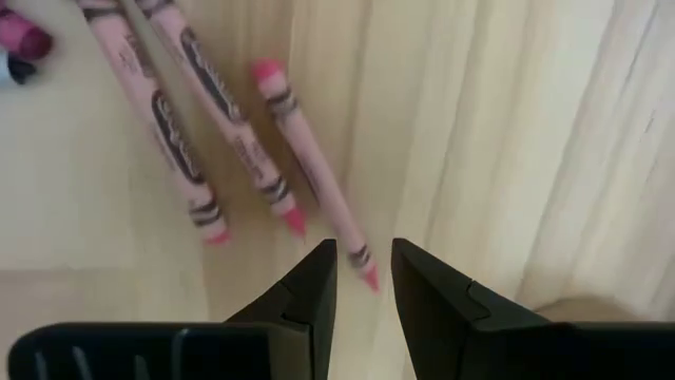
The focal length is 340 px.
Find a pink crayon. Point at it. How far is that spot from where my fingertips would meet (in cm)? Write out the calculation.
Where the fingertips would meet: at (370, 251), depth: about 10.9 cm
Pink crayon: at (272, 83), depth: about 10.2 cm
Forward = object depth - fingertip depth = 10.2 - 10.9 = -0.7 cm
Right of the fingertips: about -3.0 cm
Down from the fingertips: about -5.1 cm
Straight-line distance = sqrt(forward^2 + right^2 + down^2) = sqrt((-0.7)^2 + (-3.0)^2 + (-5.1)^2) = 6.0 cm
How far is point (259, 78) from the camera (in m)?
0.102
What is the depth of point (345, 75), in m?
0.110
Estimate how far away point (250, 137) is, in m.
0.104
